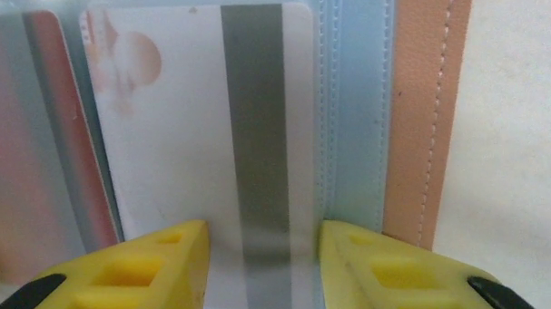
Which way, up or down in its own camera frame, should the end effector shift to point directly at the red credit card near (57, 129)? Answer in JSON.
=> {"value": "up"}
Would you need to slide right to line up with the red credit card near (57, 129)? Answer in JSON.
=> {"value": false}
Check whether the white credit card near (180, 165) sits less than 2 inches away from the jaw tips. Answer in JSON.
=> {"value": true}
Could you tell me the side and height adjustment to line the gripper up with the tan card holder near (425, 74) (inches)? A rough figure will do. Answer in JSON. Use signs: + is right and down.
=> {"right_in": 1, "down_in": -2}
